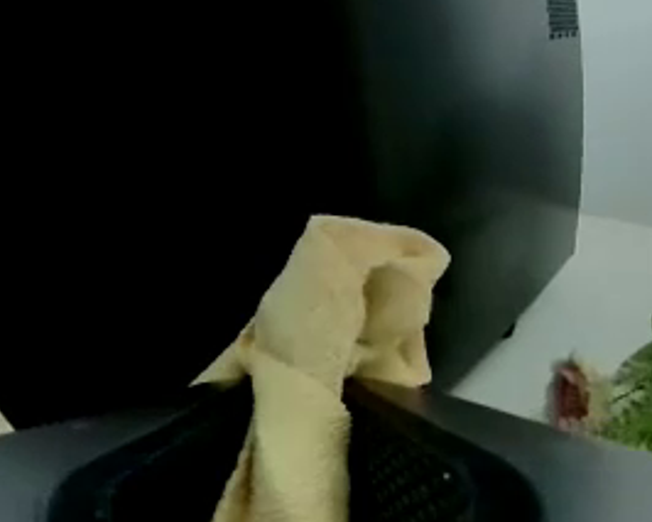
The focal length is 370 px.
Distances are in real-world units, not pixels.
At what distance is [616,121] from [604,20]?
0.134 metres

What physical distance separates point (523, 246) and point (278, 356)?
0.211 m

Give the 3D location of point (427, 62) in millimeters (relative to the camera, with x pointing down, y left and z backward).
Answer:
(-84, -45, -142)

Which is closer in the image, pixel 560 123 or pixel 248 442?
pixel 248 442

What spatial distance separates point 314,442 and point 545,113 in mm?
234

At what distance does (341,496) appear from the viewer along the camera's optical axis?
9.6 cm

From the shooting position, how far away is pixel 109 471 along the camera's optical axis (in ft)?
0.170

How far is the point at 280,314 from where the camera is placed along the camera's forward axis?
100mm

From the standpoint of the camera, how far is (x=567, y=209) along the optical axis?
27.7 centimetres

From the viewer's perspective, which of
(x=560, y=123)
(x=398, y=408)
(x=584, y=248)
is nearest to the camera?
(x=398, y=408)

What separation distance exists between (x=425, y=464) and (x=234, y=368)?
0.184ft

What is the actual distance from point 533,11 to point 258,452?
25.7 centimetres

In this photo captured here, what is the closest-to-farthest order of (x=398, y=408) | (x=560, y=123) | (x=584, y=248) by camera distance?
(x=398, y=408) < (x=560, y=123) < (x=584, y=248)

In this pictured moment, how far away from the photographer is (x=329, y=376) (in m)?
0.096

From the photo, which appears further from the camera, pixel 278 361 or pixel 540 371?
pixel 540 371

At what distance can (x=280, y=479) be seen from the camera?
0.090 m

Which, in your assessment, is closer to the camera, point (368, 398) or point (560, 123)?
point (368, 398)

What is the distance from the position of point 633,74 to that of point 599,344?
35.6 cm

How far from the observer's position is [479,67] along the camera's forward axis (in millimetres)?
161

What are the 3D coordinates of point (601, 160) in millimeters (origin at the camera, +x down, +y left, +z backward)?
(-126, -383, -437)

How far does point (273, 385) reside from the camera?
0.312 ft

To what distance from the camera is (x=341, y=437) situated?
0.319 feet

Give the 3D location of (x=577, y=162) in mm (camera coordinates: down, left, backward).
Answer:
(-74, -207, -266)
